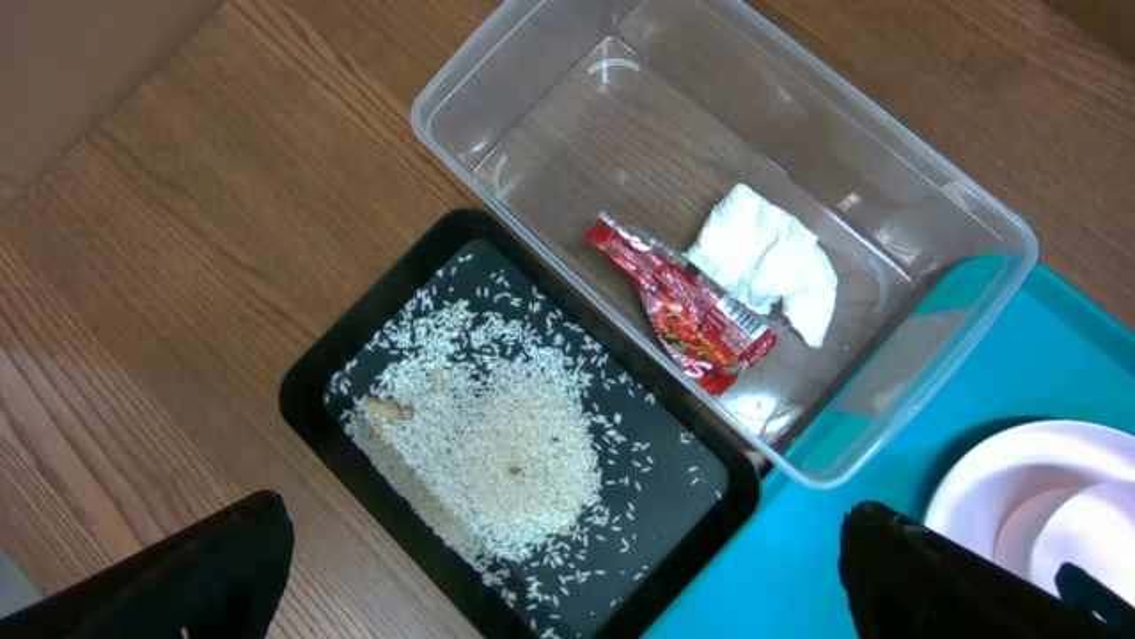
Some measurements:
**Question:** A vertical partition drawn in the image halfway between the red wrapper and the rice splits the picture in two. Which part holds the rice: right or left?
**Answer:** Left.

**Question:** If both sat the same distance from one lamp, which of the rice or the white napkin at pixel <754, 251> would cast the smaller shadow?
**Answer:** The white napkin.

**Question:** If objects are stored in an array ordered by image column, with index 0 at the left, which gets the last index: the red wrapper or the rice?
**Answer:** The red wrapper.

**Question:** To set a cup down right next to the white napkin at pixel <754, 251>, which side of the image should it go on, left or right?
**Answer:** Right.

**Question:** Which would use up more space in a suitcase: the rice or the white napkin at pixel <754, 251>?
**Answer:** The rice.

